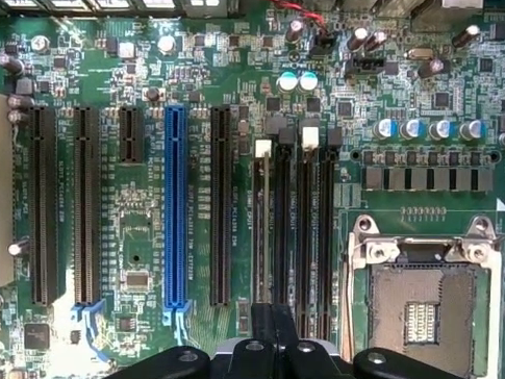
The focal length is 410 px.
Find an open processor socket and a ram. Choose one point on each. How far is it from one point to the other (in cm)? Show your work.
Open processor socket: at (424, 302), depth ≈ 19.2 cm
Ram: at (261, 223), depth ≈ 19.0 cm
Difference across the image ≈ 8.5 cm
Depth difference = 19.2 - 19.0 = 0.2 cm
Distance = √(difference across the image² + depth difference²) = √(8.5² + 0.2²) = 8.5 cm
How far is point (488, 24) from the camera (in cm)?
19.0
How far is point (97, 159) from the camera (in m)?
0.188
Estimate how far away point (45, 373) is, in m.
0.193
